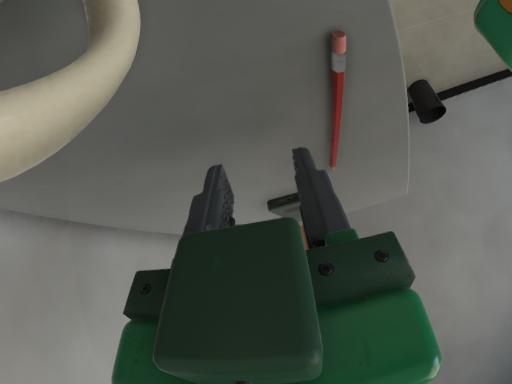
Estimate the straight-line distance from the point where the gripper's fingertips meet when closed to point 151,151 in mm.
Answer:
87

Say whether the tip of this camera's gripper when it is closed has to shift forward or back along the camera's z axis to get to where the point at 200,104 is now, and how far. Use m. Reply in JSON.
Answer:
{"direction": "back", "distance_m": 0.026}

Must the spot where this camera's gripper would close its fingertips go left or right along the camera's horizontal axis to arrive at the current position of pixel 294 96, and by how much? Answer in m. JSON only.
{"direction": "right", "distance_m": 0.020}

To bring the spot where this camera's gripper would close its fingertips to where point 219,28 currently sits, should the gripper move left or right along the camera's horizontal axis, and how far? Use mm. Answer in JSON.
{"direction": "left", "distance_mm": 19}

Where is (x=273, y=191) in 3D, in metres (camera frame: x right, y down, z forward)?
(0.022, -0.001, 0.304)

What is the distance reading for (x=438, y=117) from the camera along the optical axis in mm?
1396

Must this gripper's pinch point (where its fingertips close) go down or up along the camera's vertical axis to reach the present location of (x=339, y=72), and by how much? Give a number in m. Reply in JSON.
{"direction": "up", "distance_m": 0.051}

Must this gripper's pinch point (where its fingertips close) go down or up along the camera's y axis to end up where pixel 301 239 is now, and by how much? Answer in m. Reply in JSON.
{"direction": "down", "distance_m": 0.022}

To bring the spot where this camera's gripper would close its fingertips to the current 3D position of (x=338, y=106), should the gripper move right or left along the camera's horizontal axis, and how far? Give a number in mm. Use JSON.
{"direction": "right", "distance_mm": 49}

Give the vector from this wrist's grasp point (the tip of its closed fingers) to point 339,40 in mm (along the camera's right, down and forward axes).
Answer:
(34, -57, -69)

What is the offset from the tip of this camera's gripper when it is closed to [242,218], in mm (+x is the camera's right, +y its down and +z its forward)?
(-28, 59, 265)

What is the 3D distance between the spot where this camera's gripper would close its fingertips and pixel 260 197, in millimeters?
163

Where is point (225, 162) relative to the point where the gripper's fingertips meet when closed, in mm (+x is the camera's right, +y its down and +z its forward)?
(-30, -14, 51)

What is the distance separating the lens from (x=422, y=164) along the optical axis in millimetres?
1526

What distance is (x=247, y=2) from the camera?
7.4cm

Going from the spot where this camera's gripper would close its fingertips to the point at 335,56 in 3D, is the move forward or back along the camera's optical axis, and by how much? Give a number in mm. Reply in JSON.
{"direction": "back", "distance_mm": 58}

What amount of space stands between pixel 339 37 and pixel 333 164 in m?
0.151

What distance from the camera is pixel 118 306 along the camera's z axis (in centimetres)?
33.5
